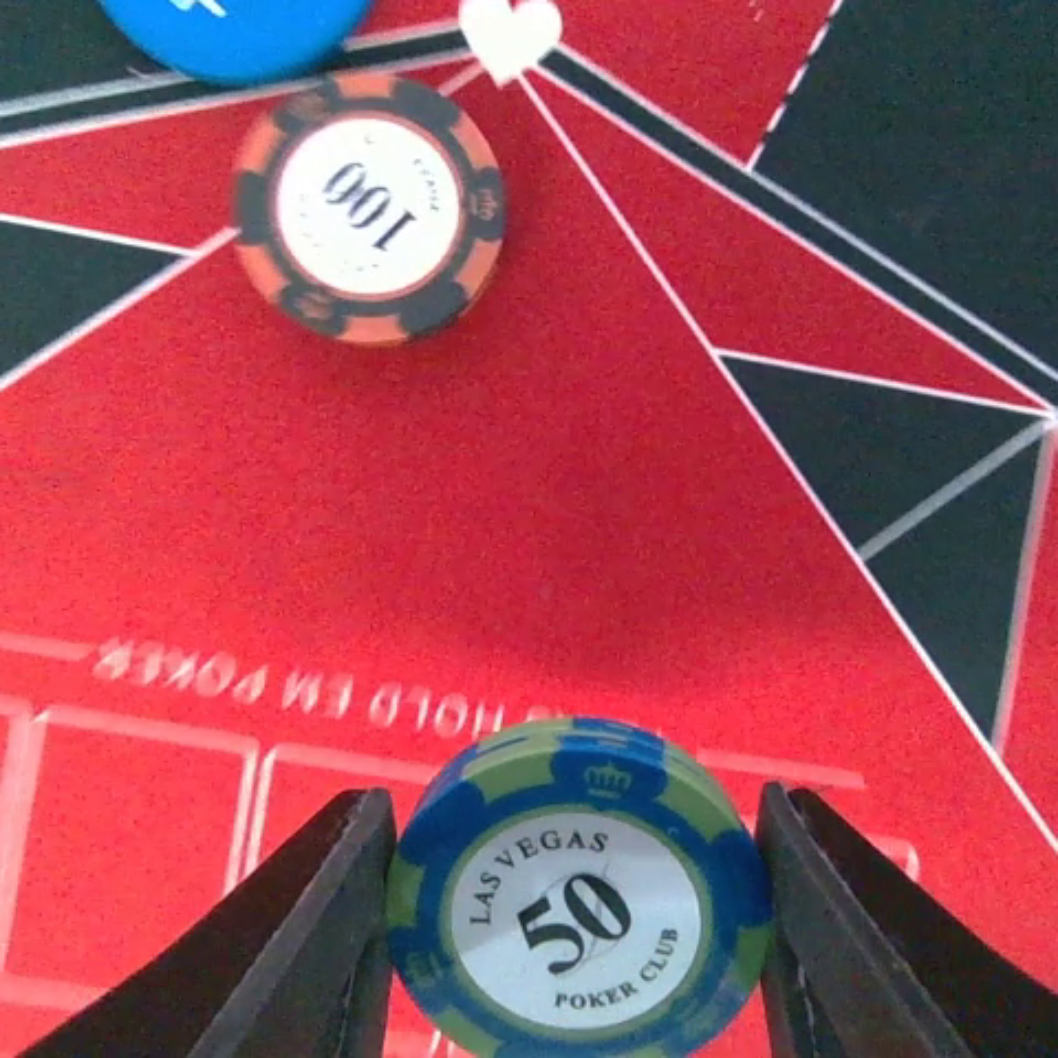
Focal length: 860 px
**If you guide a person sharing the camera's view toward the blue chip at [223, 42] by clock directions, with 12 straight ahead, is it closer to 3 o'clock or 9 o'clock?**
9 o'clock

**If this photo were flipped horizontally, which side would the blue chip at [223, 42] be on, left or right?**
right

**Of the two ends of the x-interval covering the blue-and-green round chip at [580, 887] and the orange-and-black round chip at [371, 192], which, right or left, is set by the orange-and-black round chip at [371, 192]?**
left

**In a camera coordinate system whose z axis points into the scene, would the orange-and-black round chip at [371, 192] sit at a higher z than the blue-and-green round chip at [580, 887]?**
yes

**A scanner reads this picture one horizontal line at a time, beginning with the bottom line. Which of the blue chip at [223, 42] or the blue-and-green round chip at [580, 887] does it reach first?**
the blue-and-green round chip

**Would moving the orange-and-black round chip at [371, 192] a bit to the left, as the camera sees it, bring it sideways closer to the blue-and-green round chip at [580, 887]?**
no

